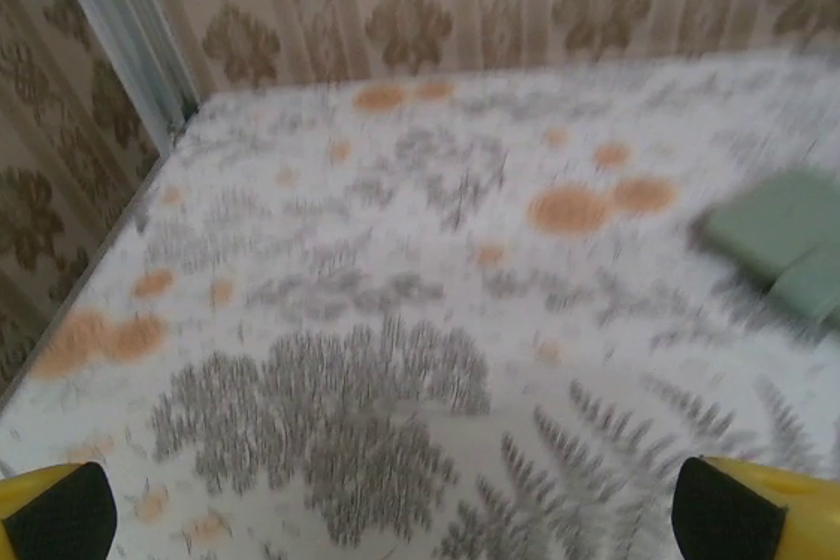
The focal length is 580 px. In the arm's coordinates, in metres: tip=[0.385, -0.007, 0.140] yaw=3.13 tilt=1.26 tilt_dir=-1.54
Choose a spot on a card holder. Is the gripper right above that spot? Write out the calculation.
Card holder: pixel (794, 233)
Going straight down, the gripper lands: below the image
Gap right in the image ≈ 0.167 m
Gap up in the image ≈ 0.152 m
Image right, in the arm's axes = (cos(yaw), sin(yaw)) = (cos(3.13), sin(3.13)) = (-1.000, 0.012)
Image up, in the arm's axes = (-sin(yaw), cos(yaw)) = (-0.012, -1.000)
Move = gap right * image right + gap up * image up = 0.167 * (-1.000, 0.012) + 0.152 * (-0.012, -1.000) = (-0.169, -0.150) m
Target = tip + move = (0.385, -0.007) + (-0.169, -0.150) = (0.216, -0.157) m
Length of the move = sqrt((-0.169)^2 + (-0.150)^2) = 0.226 m
Lined up (within 0.02 m)? 0.226 >= 0.02, so no
